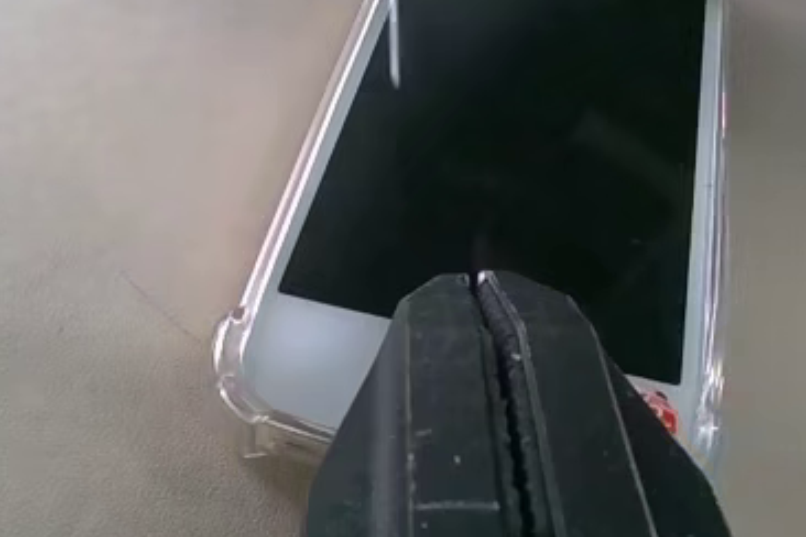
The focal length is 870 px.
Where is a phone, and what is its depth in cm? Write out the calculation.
Location: (512, 148)
Edge pixels: (301, 154), (721, 165)
Size in the image = √((721 − 301)² + (165 − 154)²) = 420 px
Physical size ≈ 6.2 cm
Depth = focal length × physical size / size in the image = 870 × 6.2 / 420 = 12.8 cm
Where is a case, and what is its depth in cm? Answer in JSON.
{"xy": [276, 432], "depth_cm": 10.1}
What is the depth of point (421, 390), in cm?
6.9
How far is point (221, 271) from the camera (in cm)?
11.5
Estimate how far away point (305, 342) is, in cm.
10.5
